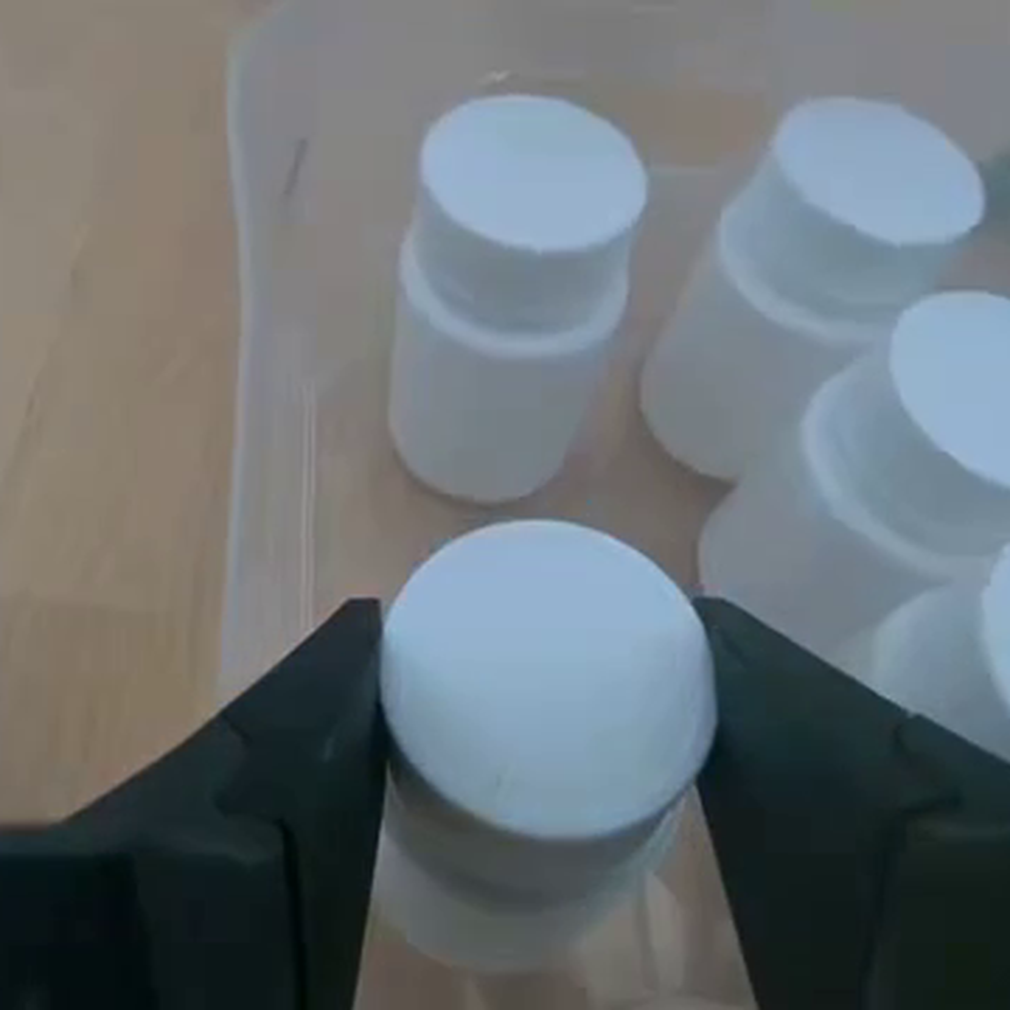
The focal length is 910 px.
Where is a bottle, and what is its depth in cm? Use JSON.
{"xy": [528, 206], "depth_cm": 13.7}
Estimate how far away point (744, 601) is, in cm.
17.3
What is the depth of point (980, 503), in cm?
12.4
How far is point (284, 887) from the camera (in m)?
0.060
